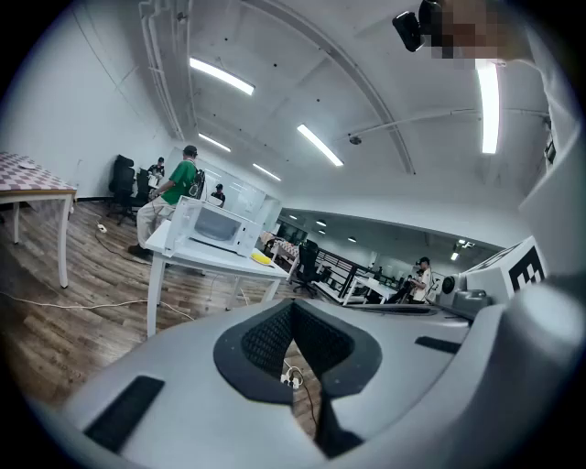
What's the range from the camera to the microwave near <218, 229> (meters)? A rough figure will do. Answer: It's 1.02 m away.
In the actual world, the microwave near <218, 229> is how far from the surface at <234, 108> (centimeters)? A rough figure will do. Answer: About 435 cm, straight-line.
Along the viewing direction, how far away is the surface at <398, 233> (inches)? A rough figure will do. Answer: 208 in, roughly.
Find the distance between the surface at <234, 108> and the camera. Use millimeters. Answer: About 3111 mm.
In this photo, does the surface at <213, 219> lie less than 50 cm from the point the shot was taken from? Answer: No.
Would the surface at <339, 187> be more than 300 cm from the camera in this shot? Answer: Yes.
